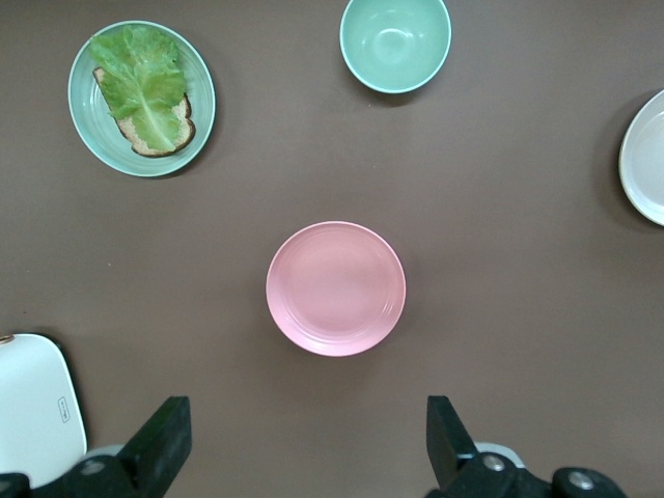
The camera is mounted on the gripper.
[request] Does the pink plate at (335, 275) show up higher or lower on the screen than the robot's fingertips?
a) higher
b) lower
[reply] a
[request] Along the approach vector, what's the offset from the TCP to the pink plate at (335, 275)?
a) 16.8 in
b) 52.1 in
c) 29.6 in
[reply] a
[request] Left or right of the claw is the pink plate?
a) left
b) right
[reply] b
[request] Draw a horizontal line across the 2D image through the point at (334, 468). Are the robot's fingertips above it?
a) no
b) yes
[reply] b
